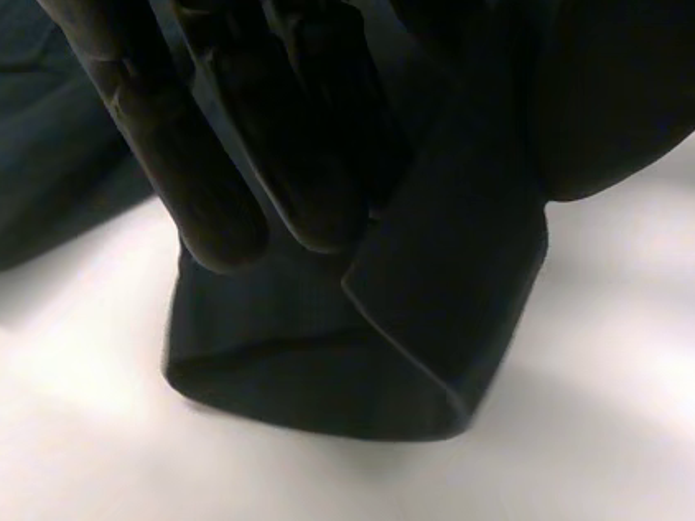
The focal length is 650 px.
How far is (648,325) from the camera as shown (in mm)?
226

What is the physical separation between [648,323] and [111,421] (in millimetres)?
211

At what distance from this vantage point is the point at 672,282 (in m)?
0.23

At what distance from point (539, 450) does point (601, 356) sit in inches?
1.62

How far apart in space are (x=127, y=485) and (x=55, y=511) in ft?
0.10

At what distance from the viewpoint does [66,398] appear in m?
0.28

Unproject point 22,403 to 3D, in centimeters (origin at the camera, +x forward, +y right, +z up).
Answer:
(28.3, -13.7, -6.0)

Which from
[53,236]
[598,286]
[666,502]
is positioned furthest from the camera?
[53,236]

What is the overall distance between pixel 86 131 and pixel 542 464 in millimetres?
280

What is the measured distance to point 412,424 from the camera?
0.23 metres

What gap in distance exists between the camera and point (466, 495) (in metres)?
0.21

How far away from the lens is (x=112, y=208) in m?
0.34

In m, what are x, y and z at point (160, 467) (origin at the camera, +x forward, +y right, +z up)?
(0.250, -0.070, -0.078)

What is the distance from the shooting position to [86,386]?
10.99 inches

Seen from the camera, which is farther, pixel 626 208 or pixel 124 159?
pixel 124 159

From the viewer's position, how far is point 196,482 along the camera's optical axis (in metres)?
0.24

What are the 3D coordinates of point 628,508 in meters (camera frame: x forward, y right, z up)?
(0.198, 0.089, -0.079)

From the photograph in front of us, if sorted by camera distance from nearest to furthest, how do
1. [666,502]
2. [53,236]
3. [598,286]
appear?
[666,502], [598,286], [53,236]

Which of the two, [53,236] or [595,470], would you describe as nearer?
[595,470]

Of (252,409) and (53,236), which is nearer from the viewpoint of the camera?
(252,409)

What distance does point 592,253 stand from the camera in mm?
248

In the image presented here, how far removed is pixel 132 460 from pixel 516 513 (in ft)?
0.48

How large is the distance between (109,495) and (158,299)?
0.09 m
